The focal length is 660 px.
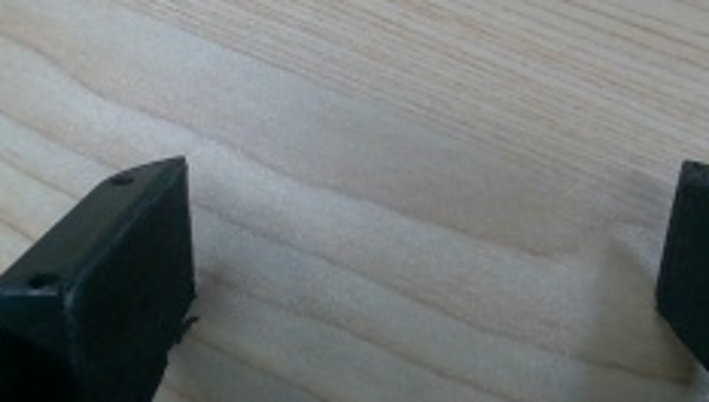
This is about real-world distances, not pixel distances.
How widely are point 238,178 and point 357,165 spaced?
0.021m

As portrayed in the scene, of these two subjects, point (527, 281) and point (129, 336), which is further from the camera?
point (527, 281)

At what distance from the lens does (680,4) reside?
5.11 inches

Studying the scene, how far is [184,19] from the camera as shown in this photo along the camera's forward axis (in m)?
0.130

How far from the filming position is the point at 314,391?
0.099 m

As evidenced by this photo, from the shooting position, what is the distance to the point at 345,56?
4.94 inches

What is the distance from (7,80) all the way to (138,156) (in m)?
0.032

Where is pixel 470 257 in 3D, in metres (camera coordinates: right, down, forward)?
(0.019, 0.009, 0.107)

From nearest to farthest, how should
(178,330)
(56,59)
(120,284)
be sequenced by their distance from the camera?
1. (120,284)
2. (178,330)
3. (56,59)

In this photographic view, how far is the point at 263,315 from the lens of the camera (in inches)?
4.09

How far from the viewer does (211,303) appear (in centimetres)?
10.5

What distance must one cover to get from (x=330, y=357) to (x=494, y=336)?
0.083ft

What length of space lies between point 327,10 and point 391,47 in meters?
0.015

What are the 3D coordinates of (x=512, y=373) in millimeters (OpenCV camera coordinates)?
(24, 26, 99)

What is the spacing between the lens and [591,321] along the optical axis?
0.336 ft

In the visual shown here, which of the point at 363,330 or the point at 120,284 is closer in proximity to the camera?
the point at 120,284

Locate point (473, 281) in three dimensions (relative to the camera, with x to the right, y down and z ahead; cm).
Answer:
(1.9, 1.3, 10.6)

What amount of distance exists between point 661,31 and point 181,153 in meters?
0.094

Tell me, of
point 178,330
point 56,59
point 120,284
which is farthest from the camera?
point 56,59

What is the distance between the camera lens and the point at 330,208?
11.1 centimetres

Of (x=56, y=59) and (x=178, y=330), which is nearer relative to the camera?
(x=178, y=330)

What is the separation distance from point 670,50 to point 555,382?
0.069m

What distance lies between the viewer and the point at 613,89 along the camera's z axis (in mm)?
121
